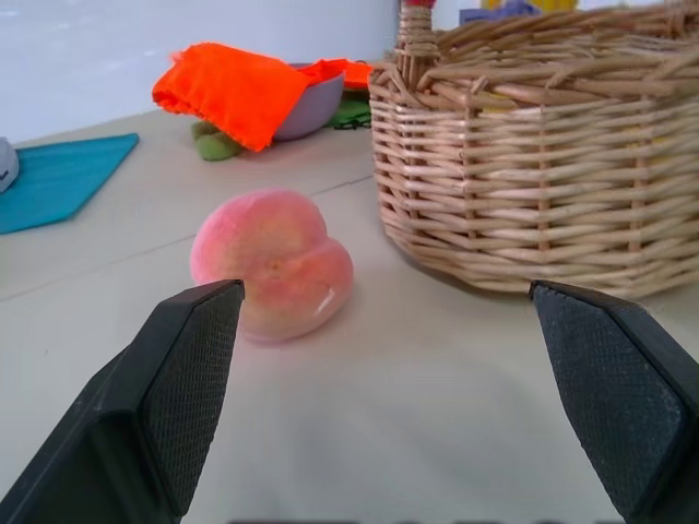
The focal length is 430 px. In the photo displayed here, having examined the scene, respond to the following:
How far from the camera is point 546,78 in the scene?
0.161 meters

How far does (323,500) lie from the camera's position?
0.462 ft

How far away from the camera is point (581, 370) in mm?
82

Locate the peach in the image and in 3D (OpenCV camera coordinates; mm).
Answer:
(274, 278), at (-33, 7, 193)

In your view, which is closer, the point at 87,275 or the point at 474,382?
the point at 474,382

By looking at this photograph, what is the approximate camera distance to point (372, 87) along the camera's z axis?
0.216 m

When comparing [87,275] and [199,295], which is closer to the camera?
[199,295]

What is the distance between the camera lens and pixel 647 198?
17.1 cm

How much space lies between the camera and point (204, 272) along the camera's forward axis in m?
0.195

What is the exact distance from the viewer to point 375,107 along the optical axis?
8.70 inches

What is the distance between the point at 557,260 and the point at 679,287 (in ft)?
0.226

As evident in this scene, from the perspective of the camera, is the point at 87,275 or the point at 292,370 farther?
the point at 87,275

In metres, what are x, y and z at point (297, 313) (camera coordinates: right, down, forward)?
(-0.024, 0.023, 0.201)

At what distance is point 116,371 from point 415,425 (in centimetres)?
12.3

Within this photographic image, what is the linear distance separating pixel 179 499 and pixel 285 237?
0.133m

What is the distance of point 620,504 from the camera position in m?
0.069

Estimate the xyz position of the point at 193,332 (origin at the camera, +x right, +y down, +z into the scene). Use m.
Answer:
(-0.027, 0.012, 0.074)

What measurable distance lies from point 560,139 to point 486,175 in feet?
0.104
